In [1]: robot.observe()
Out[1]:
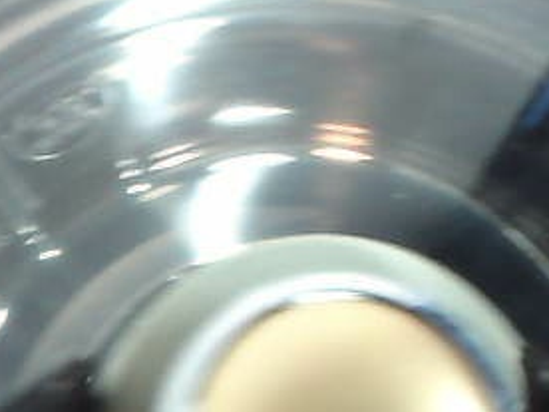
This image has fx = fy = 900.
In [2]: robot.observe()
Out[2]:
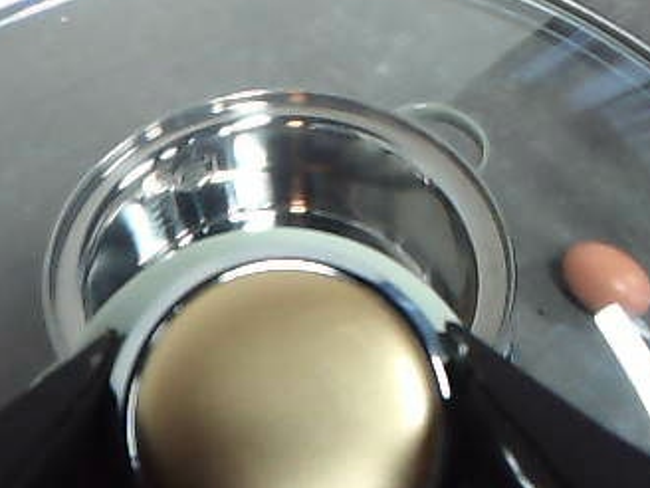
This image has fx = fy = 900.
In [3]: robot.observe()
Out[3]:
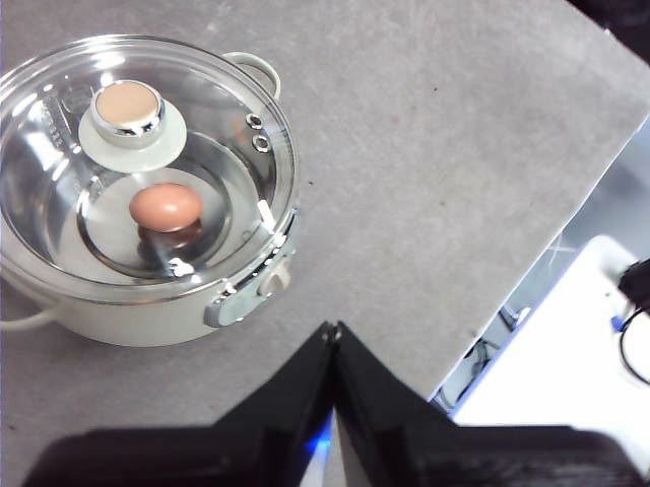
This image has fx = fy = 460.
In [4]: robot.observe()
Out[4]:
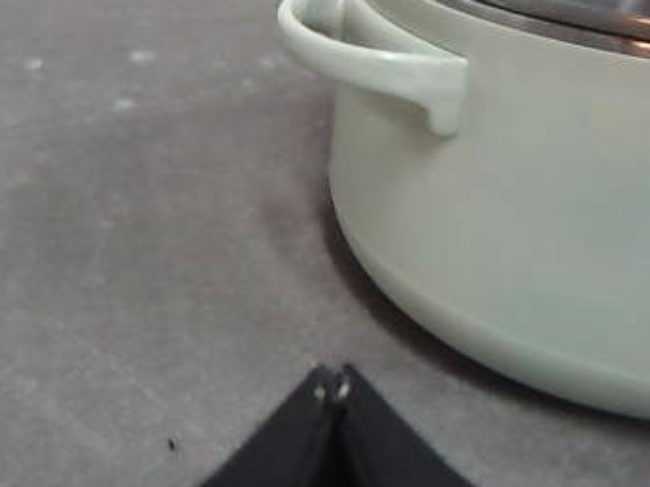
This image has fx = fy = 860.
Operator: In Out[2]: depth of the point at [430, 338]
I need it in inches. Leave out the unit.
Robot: 4.6
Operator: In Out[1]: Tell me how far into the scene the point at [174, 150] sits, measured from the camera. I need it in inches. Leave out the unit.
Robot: 8.6
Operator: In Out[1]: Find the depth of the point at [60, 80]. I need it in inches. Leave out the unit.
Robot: 7.8
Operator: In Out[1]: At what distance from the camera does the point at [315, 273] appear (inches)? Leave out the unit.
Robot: 4.7
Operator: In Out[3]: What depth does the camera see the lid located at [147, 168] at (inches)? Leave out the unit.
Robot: 12.4
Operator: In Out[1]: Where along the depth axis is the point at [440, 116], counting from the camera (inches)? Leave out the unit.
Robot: 8.6
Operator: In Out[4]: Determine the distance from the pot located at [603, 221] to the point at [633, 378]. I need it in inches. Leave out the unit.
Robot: 2.1
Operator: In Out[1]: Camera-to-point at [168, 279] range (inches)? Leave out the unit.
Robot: 8.7
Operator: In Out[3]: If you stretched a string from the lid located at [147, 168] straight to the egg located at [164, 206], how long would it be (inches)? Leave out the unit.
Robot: 3.0
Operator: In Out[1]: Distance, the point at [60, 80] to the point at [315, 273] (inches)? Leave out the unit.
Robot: 4.0
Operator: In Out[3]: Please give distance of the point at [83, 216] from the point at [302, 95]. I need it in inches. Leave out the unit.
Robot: 11.8
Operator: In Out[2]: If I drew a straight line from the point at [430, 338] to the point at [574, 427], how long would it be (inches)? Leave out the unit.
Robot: 0.9
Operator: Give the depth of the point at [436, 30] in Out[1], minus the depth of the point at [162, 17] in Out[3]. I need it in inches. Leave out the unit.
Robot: -15.0
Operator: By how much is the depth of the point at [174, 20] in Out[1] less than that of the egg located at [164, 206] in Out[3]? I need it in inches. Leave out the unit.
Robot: 7.4
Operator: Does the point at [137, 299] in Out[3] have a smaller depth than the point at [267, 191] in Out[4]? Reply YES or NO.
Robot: YES
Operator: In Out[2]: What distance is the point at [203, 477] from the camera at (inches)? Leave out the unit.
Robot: 4.1
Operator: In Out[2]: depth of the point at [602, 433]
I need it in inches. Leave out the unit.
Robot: 3.9
